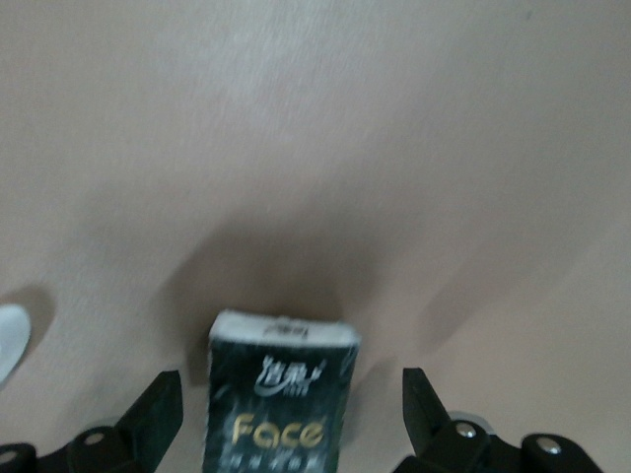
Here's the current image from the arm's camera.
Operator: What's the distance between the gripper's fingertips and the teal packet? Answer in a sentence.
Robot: It measures 37mm.
